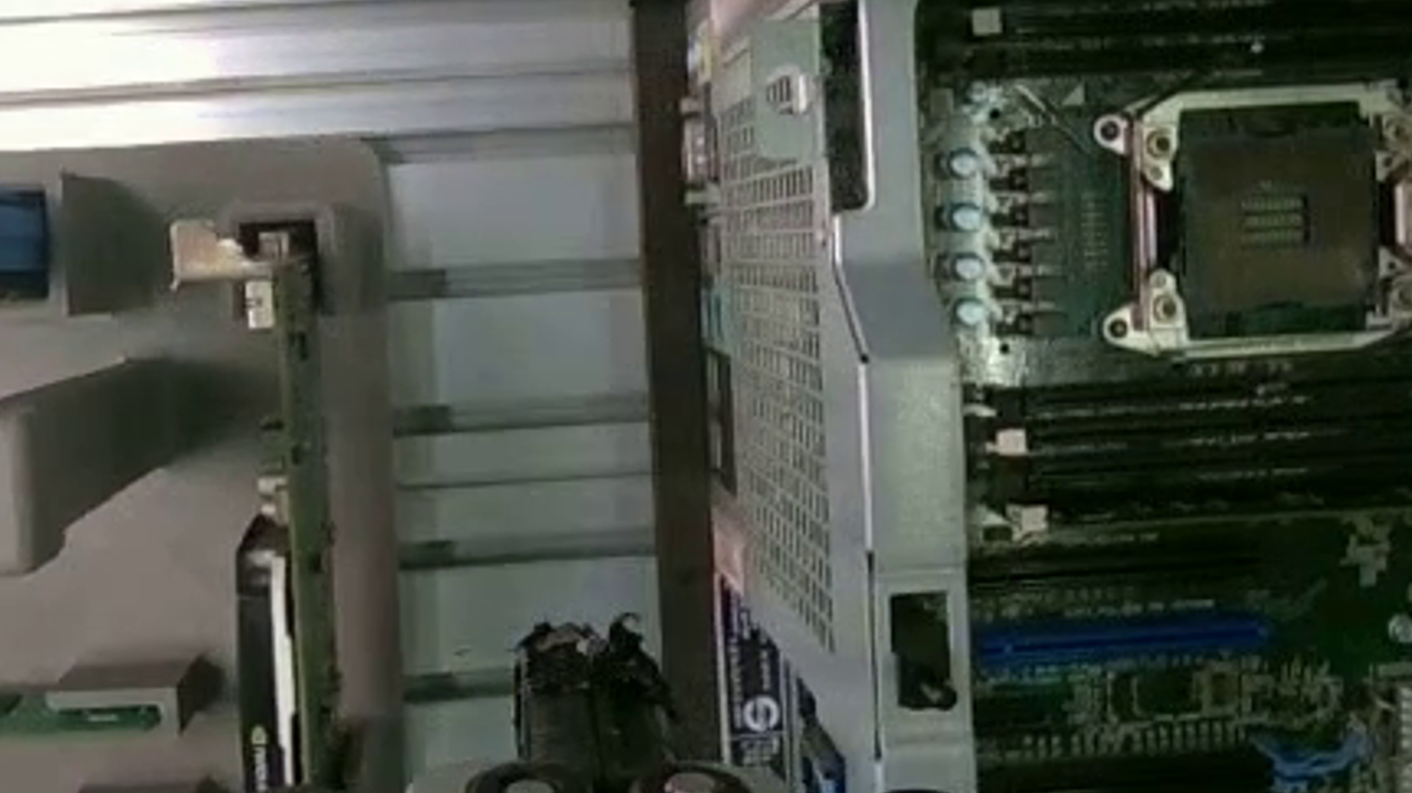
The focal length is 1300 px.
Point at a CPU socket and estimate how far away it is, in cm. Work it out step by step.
Position in the image: (1276, 211)
Endpoints: (1263, 88), (1272, 350)
Apparent size = √((1272 - 1263)² + (350 - 88)²) = 262 px
True size ≈ 7.4 cm
Depth = focal length · true size / apparent size = 1300 · 7.4 / 262 = 36.7 cm
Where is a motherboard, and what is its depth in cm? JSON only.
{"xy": [1256, 145], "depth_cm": 36.3}
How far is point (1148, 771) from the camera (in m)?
0.37
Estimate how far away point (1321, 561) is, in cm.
36.9
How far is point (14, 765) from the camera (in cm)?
37.2
